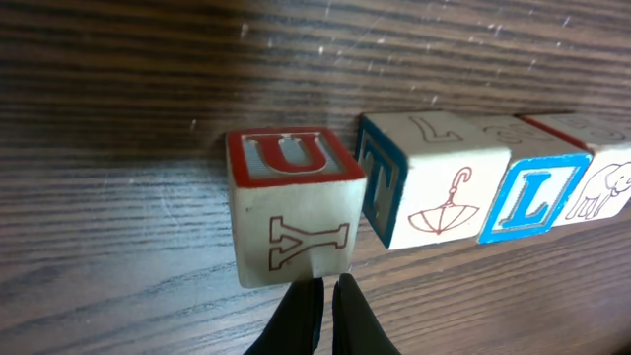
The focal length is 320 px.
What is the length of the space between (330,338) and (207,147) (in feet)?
0.391

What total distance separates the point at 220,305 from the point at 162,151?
69mm

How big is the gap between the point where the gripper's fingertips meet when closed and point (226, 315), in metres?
0.054

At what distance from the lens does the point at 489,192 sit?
0.286 ft

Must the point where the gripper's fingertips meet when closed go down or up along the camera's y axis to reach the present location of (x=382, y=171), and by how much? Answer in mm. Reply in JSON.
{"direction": "up", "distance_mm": 36}

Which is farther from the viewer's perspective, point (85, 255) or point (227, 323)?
point (227, 323)

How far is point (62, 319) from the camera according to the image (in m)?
0.108

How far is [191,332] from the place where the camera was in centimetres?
12.9

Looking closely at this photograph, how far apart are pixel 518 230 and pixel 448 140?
0.138 ft

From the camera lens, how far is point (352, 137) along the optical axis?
0.334 feet

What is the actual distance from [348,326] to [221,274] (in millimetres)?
68

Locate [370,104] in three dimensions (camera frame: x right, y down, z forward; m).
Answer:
(0.016, -0.023, 0.097)

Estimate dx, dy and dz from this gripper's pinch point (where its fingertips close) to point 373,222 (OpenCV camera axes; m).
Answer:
(0.018, -0.020, 0.001)

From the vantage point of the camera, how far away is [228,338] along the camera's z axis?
0.451 ft

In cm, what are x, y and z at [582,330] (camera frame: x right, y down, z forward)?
(21.8, 12.5, 26.1)

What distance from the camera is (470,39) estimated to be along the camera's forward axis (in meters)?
0.095

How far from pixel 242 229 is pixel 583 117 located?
0.127 metres

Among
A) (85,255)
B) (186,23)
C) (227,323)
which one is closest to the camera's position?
(186,23)

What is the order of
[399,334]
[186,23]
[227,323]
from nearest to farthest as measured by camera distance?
[186,23]
[227,323]
[399,334]

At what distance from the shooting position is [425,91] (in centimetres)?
10.0

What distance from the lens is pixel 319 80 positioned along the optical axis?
89mm

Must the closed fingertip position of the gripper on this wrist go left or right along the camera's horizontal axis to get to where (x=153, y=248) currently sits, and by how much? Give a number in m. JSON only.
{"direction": "left", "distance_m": 0.052}

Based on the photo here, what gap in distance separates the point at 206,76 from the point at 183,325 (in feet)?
0.323

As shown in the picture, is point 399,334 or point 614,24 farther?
point 399,334

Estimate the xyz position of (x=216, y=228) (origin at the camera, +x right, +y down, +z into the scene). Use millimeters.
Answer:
(-33, 16, 106)

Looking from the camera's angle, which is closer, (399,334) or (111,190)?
(111,190)

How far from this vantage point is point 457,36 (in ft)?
0.308
